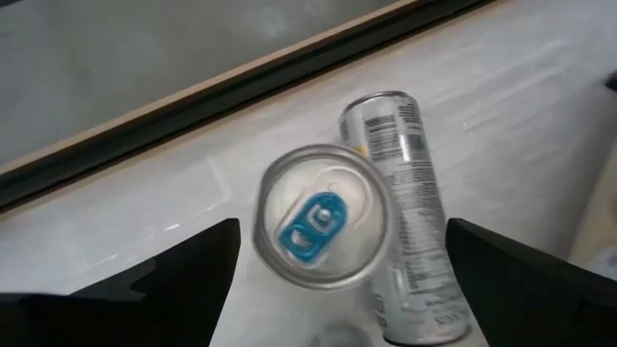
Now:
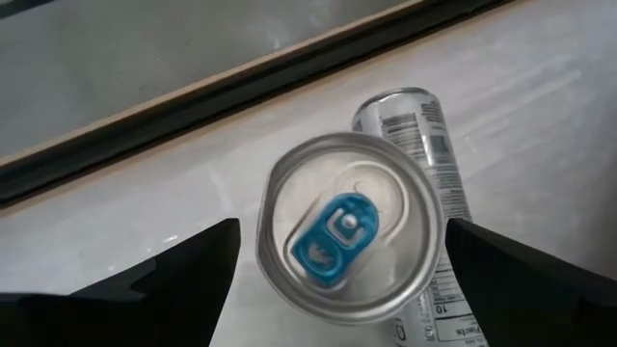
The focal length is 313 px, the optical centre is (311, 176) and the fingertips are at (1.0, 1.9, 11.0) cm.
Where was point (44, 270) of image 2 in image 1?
[48, 265]
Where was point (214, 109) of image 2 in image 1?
[213, 110]
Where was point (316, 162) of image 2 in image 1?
[299, 167]
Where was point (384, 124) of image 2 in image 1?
[366, 125]
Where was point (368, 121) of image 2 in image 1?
[353, 122]
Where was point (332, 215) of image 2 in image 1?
[311, 210]
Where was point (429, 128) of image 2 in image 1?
[406, 128]
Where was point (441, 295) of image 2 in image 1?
[413, 273]
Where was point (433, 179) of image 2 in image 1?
[408, 174]
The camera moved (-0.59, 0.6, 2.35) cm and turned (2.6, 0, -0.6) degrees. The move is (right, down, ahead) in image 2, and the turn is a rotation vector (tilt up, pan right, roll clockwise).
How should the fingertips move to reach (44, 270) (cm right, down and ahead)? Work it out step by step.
In image 1: (48, 265)
Lens distortion: small
Without the rotation = (48, 265) rotated by (-2.6, 0, 0.6) degrees = (43, 278)
Parallax in y = 278 − 270 = 8 px, too small to triangulate
Depth by eye ≈ 20.8 cm
Right of the camera ≈ -18.0 cm
Down from the camera ≈ 6.3 cm
Offset = (right, down, depth) − fingertips = (-18.0, 6.3, 20.8) − (1.0, 1.9, 11.0) = (-19.0, 4.4, 9.8) cm
If I closed now, would that point be between the fingertips? no
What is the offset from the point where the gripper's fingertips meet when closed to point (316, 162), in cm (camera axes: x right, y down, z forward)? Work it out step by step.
In image 1: (299, 167)
Lens distortion: small
Without the rotation = (299, 167) rotated by (-2.6, 0, 0.6) degrees = (299, 181)
Parallax in y = 181 − 162 = 19 px
Pixels from centre = 181 − 176 = 5 px
Depth = (focal length × move down − pixels from centre × move ahead) ÷ parallax = (313 × 0.6 − 5 × 2.35) ÷ 19 = (187.8 − 11.75) ÷ 19 = 176.05 ÷ 19 = 9.3 cm
Right of the camera = (x − centre x) × depth ÷ focal length = (316 − 311) × 9.3 ÷ 313 = 0.1 cm
Down from the camera = (y − centre y) × depth ÷ focal length = (162 − 176) × 9.3 ÷ 313 = -0.4 cm
Offset = (right, down, depth) − fingertips = (0.1, -0.4, 9.3) − (1.0, 1.9, 11.0) = (-0.9, -2.3, -1.7) cm
If I closed now, would that point be between the fingertips? no
